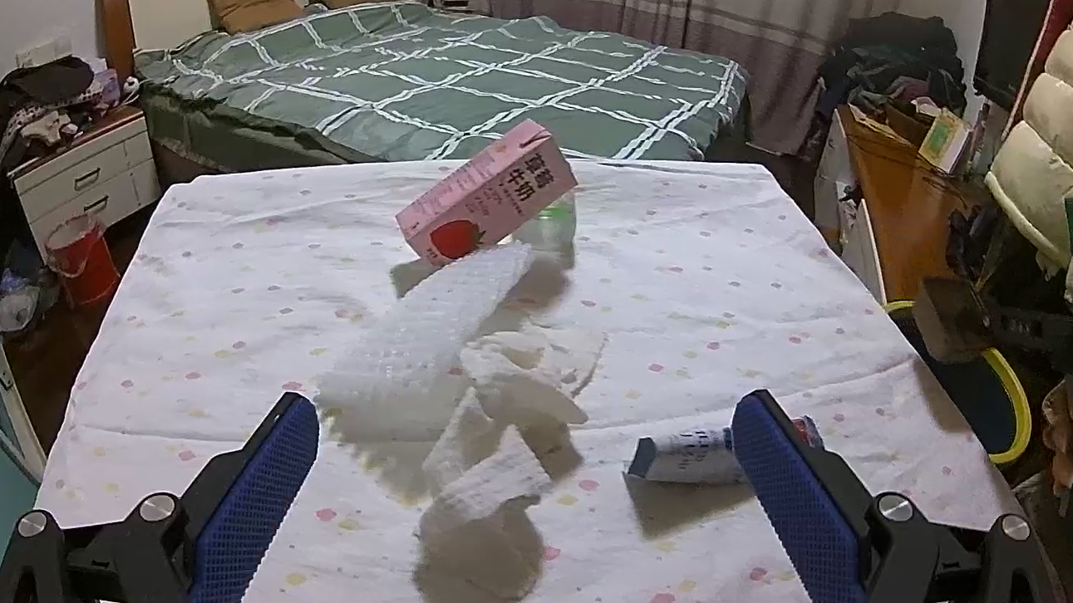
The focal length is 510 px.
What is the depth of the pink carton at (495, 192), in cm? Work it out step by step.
True size ~ 12.2 cm
Edge pixels: (415, 251), (558, 146)
Apparent size = sqrt((558 - 415)**2 + (251 - 146)**2) = 177 px
Distance = focal length * true size / apparent size = 510 * 12.2 / 177 = 35.2 cm
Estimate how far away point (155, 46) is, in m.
1.65
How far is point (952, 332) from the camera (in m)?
0.28
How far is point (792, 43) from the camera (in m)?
2.52
